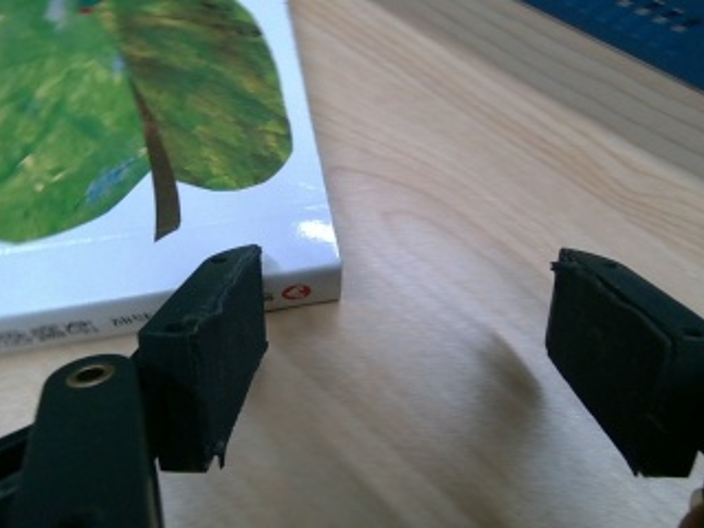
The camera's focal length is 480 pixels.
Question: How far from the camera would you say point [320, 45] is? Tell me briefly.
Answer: 16.2 centimetres, roughly.

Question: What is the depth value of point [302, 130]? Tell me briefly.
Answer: Roughly 10.9 centimetres.

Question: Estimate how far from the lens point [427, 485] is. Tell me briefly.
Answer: Somewhere near 9.8 centimetres.

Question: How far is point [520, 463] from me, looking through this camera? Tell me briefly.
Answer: 10.1 centimetres, roughly.

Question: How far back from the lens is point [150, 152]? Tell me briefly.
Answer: The depth is 10.1 centimetres.

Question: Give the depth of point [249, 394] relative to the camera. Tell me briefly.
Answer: Somewhere near 10.6 centimetres.

